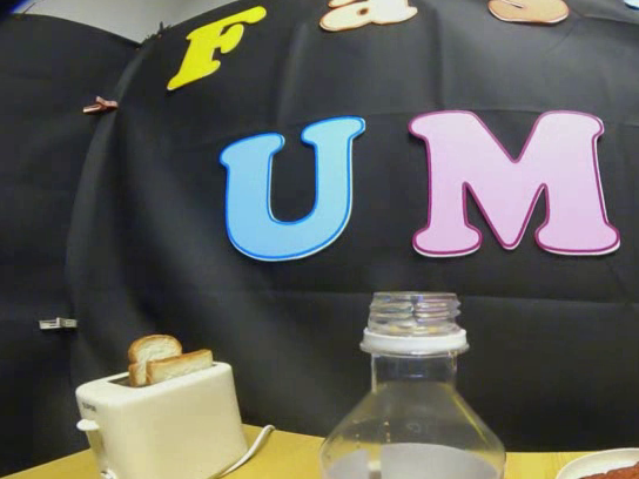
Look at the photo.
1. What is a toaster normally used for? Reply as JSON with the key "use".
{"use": "browning slices of bread with heat"}
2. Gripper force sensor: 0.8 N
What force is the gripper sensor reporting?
The gripper sensor is reporting a force of 0.8 N.
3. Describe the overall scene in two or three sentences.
A yellowish wooden surface holds a pale kitchen appliance with bread in it, a clear open container and part of a plate at the right edge. Behind them hangs a dark cloth backdrop decorated with large colourful letters.
4. How far is point <443, 350> from the white toaster at <162, 436>? Use inches. Return JSON.
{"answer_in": 15.5}
5. From this vantage point, how far off is the white toaster at <162, 436>? Use inches. Return JSON.
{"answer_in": 13.9}
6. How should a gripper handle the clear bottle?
Gently, keeping it upright.
